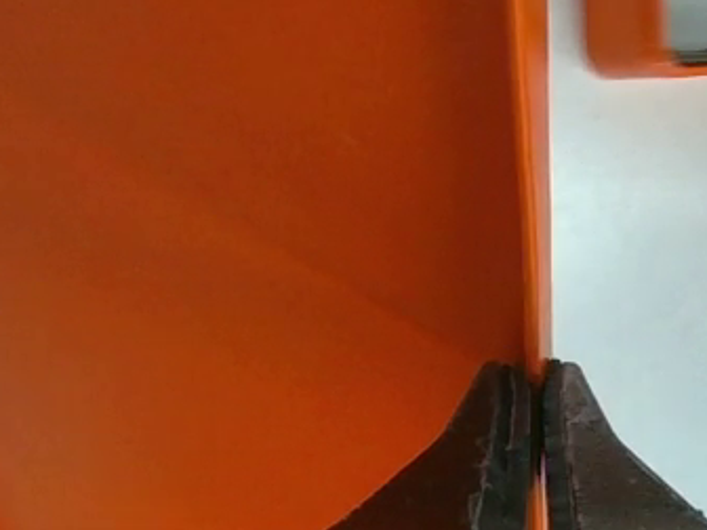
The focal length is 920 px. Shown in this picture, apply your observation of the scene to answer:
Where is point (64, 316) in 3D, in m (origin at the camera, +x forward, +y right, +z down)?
(0.203, -0.057, 0.011)

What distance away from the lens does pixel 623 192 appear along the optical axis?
1.330 feet

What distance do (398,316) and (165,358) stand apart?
0.169 feet

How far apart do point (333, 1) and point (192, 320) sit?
72mm

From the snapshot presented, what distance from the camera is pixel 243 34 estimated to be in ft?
0.551

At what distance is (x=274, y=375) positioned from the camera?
7.61 inches

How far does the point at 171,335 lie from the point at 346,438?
0.135 ft

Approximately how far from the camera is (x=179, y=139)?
0.180 meters

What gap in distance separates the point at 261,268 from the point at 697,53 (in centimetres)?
26.1

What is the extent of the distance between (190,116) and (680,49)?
0.275 metres

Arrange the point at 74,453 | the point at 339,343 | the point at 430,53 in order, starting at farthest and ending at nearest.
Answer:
the point at 74,453 → the point at 339,343 → the point at 430,53

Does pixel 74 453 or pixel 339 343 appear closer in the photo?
pixel 339 343

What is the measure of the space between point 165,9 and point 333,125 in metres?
0.035

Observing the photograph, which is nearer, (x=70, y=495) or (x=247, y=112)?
(x=247, y=112)

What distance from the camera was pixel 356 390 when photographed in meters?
0.189

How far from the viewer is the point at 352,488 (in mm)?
197

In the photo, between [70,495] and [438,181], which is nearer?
[438,181]

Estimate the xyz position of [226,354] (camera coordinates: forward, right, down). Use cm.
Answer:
(19.5, -2.5, 1.8)

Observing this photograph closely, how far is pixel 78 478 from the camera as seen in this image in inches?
8.63

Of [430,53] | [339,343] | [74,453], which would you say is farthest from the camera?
[74,453]

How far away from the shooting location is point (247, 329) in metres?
0.191

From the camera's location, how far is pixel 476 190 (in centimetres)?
16.6

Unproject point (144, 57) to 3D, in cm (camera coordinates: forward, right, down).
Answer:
(17.5, -3.6, -3.7)
